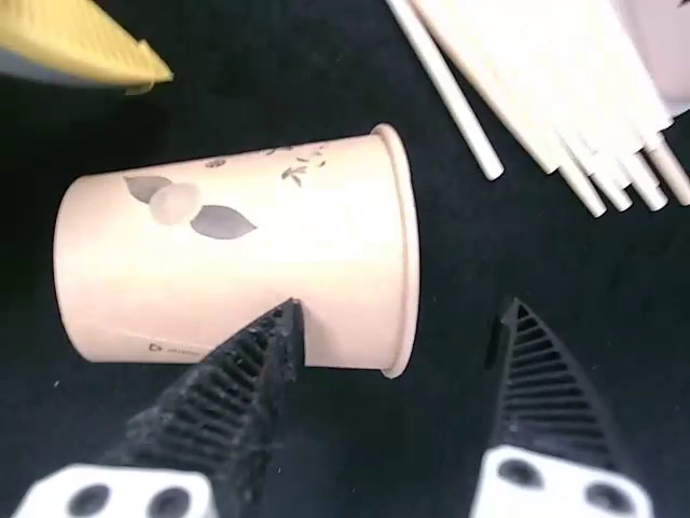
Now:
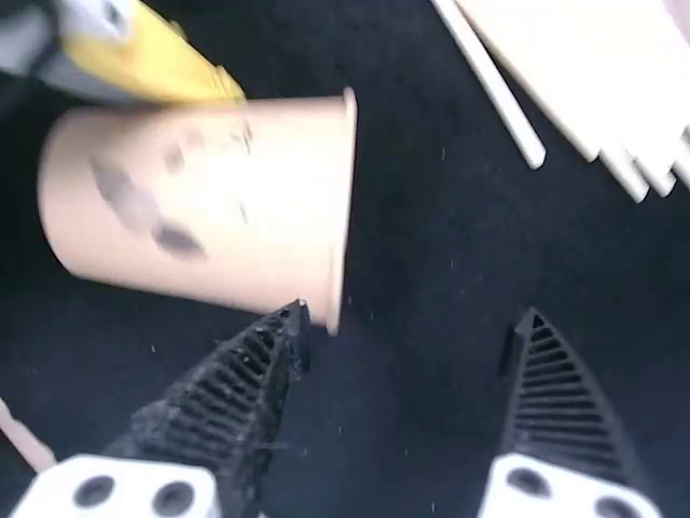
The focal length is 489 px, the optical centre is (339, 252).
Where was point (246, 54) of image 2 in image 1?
[175, 46]
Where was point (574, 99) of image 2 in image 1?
[531, 109]
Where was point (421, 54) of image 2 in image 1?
[371, 55]
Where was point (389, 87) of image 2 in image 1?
[338, 90]
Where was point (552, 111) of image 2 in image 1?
[509, 121]
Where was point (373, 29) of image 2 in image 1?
[320, 25]
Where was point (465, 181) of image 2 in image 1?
[419, 194]
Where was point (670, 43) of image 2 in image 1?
[629, 52]
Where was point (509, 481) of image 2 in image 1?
on the gripper
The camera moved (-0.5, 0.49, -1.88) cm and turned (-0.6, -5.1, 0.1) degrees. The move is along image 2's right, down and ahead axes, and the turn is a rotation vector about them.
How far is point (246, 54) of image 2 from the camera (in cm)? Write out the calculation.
In image 1: (175, 46)
Lens distortion: small
Corrected for the turn = (175, 46) rotated by (0.6, 5.1, -0.1) degrees = (221, 45)
Disparity in x = 221 - 246 = -25 px
Pixels from centre = 221 - 339 = -118 px
Depth = (focal length · move right - pixels from centre · move ahead) / disparity = (489 · (-0.5) - (-118) · (-1.88)) / (-25) = (-244.5 - 221.84) / (-25) = -466.34 / (-25) = 18.7 cm
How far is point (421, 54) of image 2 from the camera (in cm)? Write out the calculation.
In image 1: (371, 55)
Lens distortion: small
Corrected for the turn = (371, 55) rotated by (0.6, 5.1, -0.1) degrees = (415, 47)
Disparity in y = 47 - 54 = -7 px, too small to triangulate
Depth by eye ≈ 19.7 cm
